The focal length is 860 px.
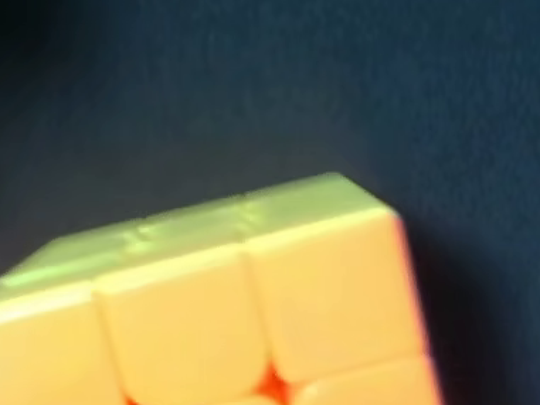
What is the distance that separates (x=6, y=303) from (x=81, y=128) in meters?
0.06

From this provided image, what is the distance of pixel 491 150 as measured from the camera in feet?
0.55

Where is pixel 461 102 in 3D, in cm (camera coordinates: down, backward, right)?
(-1.9, -16.6, 3.6)

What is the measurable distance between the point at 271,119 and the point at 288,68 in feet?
0.03

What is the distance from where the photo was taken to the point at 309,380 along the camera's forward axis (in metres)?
0.11

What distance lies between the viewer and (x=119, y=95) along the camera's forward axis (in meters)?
0.16

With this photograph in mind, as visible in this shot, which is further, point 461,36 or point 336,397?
point 461,36

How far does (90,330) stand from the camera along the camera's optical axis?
0.11m

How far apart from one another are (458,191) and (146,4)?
0.227 ft

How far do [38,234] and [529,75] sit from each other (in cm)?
9.7

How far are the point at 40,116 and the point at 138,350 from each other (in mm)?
70

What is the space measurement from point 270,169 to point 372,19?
3.4 cm

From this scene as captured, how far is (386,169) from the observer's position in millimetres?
167

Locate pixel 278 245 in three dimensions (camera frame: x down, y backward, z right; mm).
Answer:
(5, -106, 1)

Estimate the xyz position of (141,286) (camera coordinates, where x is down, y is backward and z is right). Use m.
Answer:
(0.010, -0.106, -0.016)

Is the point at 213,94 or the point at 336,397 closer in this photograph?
the point at 336,397

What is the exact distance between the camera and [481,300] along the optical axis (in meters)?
0.17

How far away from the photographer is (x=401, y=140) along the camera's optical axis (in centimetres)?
16.7

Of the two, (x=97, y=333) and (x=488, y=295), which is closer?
(x=97, y=333)

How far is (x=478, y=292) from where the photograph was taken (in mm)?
170

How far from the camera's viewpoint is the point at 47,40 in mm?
160
